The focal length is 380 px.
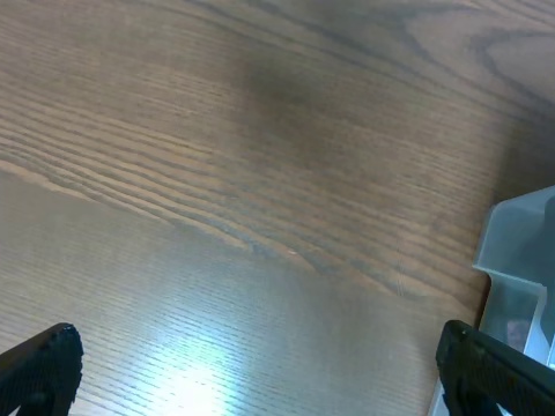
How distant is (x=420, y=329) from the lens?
1.150 ft

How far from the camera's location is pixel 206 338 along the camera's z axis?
13.21 inches

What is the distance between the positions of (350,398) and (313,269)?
0.393ft

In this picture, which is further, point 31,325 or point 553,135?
point 553,135

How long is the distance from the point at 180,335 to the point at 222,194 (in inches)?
5.26

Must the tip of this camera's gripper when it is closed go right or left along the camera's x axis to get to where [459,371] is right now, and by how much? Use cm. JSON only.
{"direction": "right", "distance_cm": 4.9}

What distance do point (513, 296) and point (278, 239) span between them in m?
0.204

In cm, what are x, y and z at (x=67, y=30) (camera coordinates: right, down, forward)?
(-20.1, -17.0, 34.4)

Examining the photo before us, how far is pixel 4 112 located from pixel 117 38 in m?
0.128

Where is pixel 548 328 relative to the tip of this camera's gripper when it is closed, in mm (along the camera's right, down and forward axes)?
(166, 37, 134)

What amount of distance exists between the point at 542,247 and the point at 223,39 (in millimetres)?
315

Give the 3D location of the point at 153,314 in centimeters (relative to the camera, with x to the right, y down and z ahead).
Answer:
(-11.4, 9.7, 33.3)

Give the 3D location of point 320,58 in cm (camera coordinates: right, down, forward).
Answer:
(4.0, -14.2, 35.9)

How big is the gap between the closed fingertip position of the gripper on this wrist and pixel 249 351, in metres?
0.262

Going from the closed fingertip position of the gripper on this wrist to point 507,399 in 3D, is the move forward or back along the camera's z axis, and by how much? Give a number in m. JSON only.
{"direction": "back", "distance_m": 0.022}

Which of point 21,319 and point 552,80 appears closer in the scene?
point 21,319

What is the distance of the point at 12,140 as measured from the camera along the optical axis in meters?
0.333

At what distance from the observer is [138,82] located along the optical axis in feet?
1.133

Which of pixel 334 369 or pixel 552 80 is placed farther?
pixel 552 80

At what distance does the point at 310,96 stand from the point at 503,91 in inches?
7.26

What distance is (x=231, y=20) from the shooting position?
356 millimetres

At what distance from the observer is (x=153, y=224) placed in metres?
0.338

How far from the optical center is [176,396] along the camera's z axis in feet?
1.084

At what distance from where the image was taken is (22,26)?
341 millimetres

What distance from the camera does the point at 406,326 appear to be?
35.0 cm
